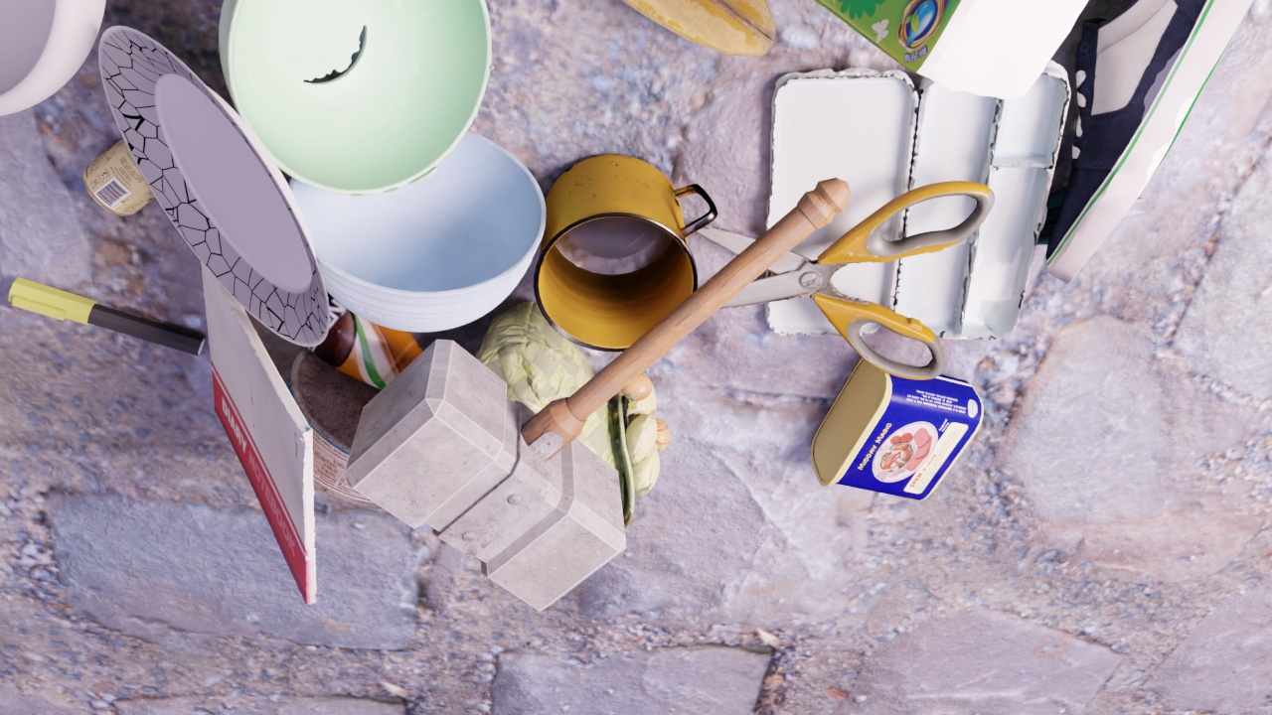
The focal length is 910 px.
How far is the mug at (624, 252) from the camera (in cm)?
59.4
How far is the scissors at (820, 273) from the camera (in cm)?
64.6
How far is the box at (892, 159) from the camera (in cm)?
62.8
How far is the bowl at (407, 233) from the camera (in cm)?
56.5
